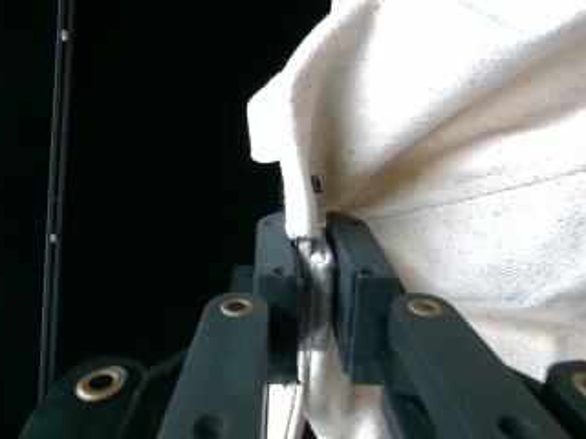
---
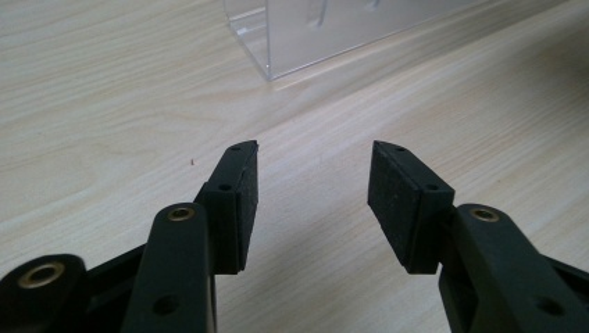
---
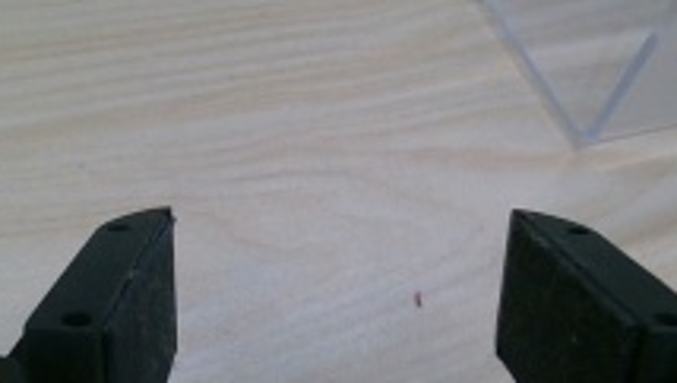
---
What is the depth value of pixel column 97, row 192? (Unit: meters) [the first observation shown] 1.044
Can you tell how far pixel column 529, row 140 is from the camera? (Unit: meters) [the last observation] 0.189
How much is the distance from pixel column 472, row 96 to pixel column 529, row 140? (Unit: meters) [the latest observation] 0.020
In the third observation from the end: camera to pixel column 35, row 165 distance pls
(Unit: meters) 0.982
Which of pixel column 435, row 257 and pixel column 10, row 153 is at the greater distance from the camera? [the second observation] pixel column 10, row 153
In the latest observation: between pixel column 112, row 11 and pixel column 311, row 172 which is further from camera pixel column 112, row 11
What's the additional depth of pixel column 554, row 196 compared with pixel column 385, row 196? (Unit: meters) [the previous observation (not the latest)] 0.057
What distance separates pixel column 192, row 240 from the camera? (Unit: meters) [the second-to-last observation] 0.063
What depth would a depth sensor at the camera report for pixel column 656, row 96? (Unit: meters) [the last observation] 0.179
